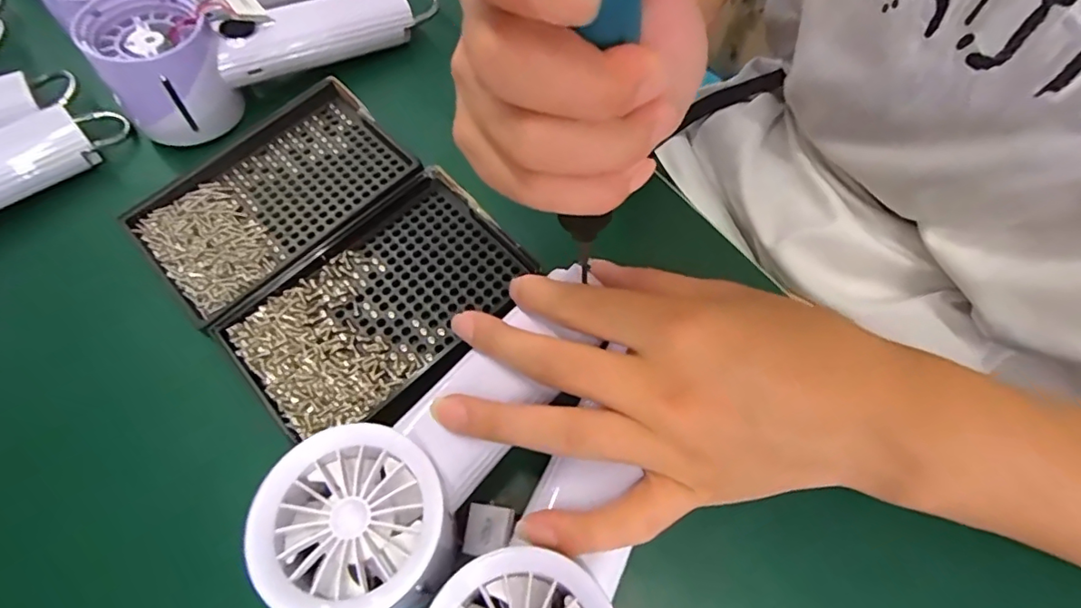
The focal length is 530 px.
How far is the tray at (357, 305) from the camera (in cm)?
26.1
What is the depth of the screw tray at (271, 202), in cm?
28.8
